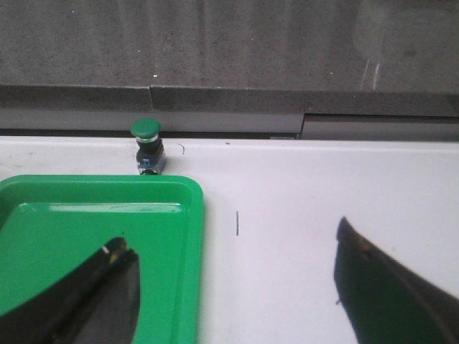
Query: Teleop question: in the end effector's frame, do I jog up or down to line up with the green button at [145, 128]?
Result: down
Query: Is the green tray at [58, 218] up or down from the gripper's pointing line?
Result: down
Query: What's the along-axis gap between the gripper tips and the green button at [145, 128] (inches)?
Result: 13.6in
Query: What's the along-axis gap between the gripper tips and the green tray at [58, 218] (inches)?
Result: 11.3in
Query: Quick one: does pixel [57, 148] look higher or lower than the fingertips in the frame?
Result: higher
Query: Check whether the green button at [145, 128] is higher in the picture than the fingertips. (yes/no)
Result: yes
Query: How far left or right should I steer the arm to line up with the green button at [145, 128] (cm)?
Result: 11.1cm to the left
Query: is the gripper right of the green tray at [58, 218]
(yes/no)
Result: yes
